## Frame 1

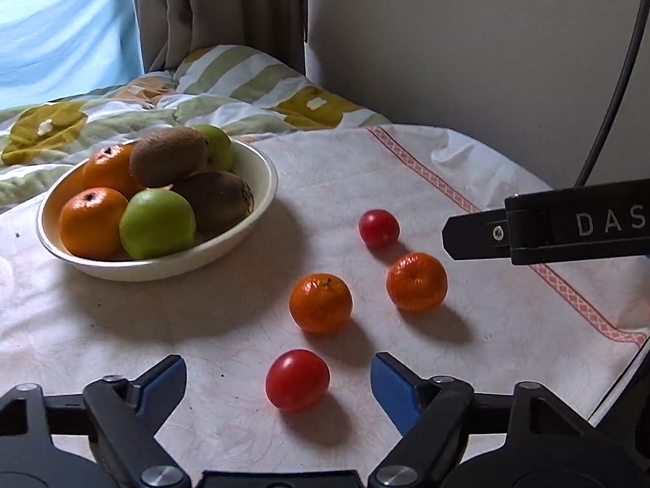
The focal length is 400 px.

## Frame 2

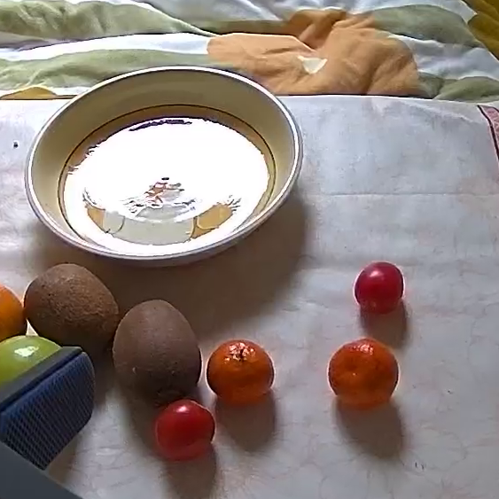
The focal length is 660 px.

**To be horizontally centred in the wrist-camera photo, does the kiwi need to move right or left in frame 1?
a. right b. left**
a

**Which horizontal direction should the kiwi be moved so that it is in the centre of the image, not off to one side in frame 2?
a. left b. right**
b

